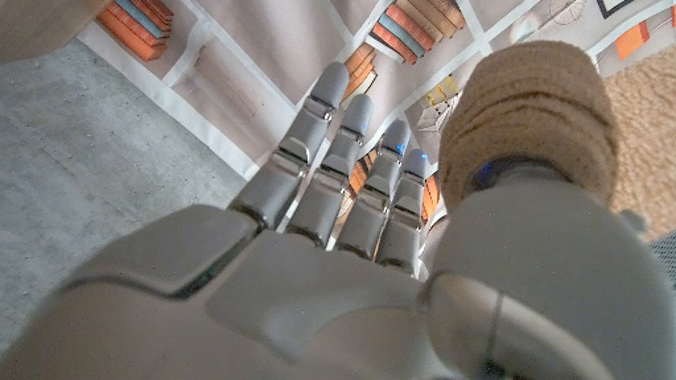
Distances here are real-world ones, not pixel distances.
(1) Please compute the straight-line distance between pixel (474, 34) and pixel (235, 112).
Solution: approximately 475 millimetres
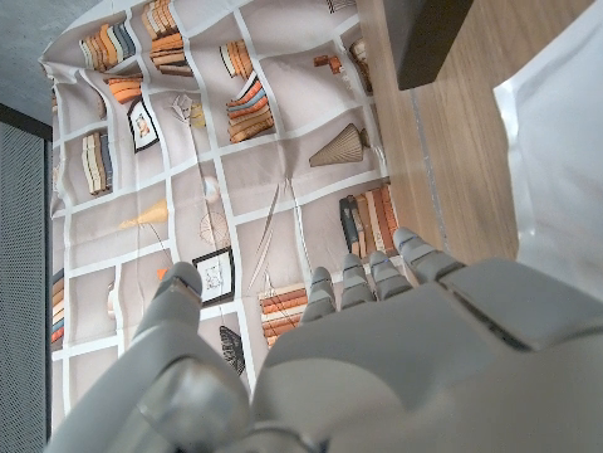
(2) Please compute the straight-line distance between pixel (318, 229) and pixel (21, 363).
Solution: approximately 1381 millimetres
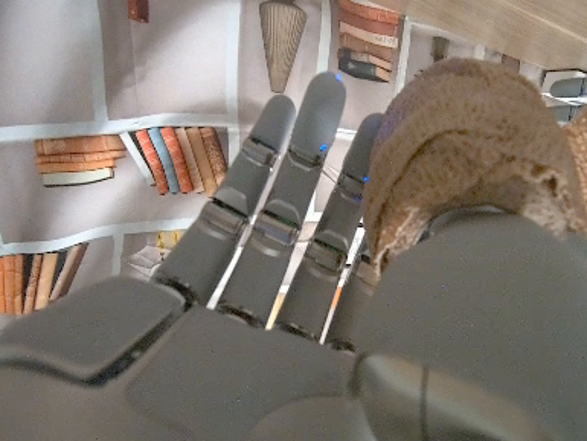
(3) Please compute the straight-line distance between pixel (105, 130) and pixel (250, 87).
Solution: approximately 228 millimetres
